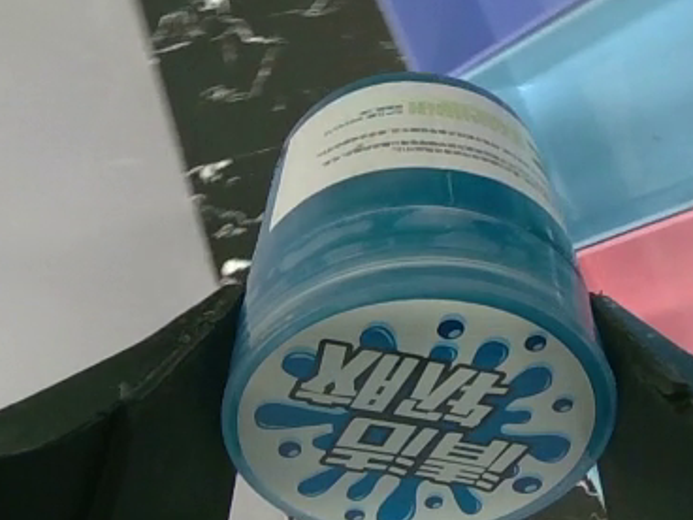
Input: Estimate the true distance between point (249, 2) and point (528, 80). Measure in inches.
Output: About 7.2 inches, straight-line.
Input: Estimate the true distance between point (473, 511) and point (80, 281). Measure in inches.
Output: About 14.3 inches, straight-line.
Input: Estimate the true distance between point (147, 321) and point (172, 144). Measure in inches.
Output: About 4.5 inches, straight-line.
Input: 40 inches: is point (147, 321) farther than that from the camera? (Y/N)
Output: N
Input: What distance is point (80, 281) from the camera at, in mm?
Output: It's 443 millimeters away.
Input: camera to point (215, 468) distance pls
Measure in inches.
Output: Approximately 4.6 inches.
